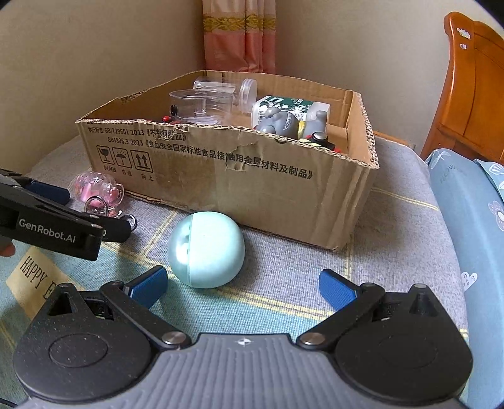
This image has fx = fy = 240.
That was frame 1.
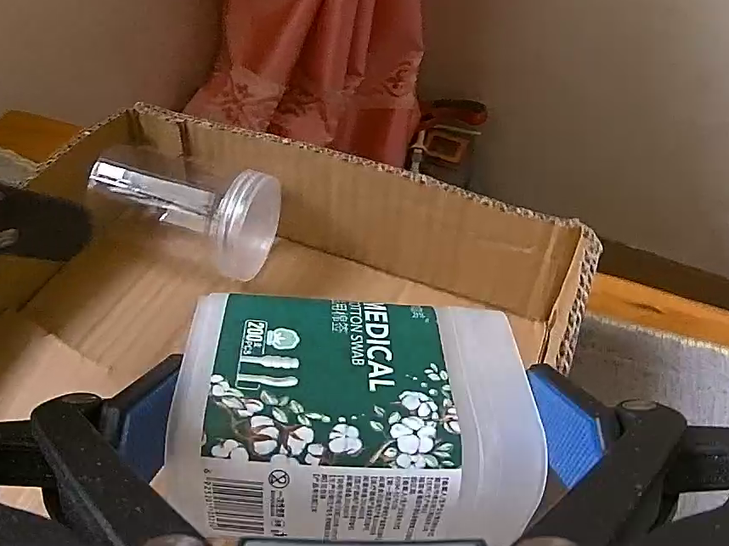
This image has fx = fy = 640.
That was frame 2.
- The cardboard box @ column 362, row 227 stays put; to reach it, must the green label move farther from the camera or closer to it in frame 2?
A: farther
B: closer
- A
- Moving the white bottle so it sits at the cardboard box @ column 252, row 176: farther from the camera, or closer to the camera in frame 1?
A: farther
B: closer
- B
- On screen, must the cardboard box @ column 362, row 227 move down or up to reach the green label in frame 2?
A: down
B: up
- A
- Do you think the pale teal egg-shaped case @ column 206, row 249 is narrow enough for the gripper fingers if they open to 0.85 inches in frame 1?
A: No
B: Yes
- A
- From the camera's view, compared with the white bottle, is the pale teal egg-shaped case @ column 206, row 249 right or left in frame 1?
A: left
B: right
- A
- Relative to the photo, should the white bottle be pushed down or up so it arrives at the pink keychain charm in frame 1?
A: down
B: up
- A
